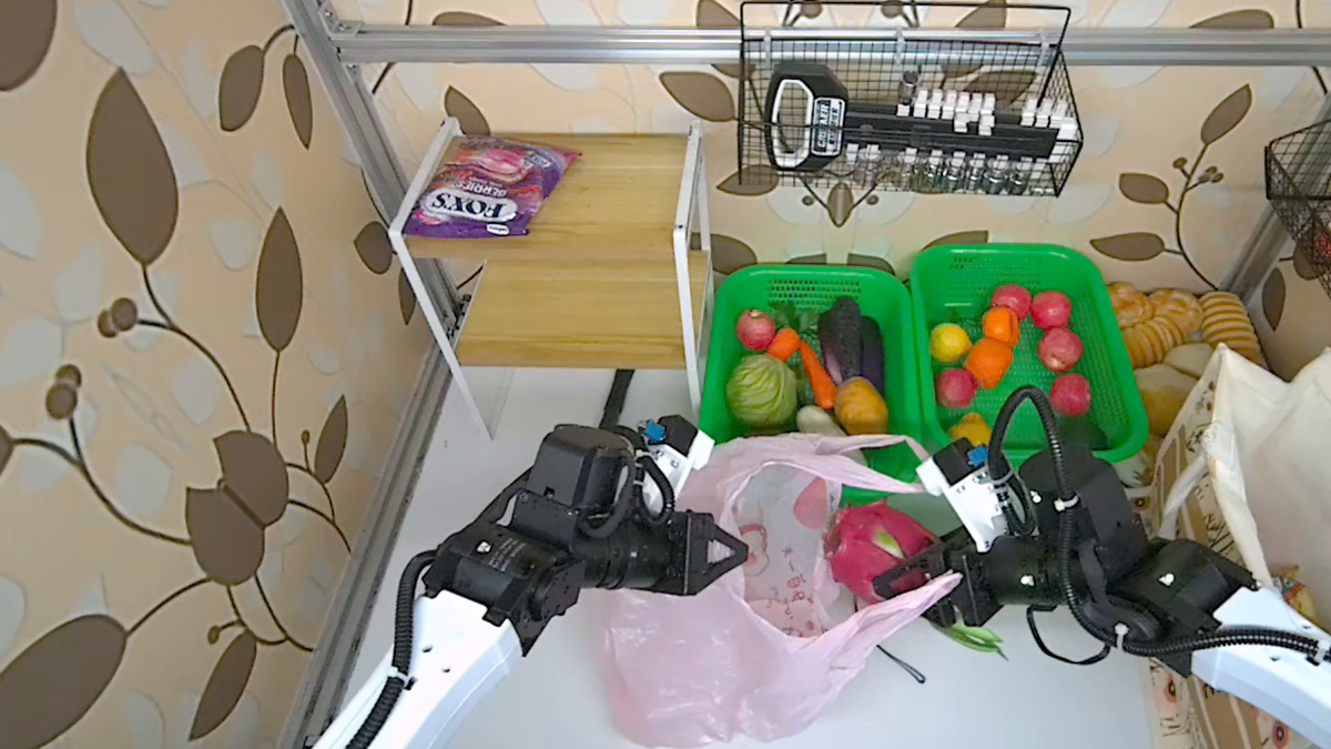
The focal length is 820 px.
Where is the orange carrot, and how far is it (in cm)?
(784, 343), 113.9 cm
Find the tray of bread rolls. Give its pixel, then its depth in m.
(1169, 336), 1.124 m
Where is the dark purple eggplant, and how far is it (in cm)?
(850, 343), 109.5 cm
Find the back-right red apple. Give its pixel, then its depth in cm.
(1050, 311), 115.3 cm
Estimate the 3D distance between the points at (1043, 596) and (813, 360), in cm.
54.8
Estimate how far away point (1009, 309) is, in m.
1.159
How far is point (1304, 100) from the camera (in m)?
0.998
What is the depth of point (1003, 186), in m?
0.906
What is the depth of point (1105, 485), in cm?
58.0
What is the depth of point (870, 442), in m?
0.819
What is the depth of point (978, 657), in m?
0.707
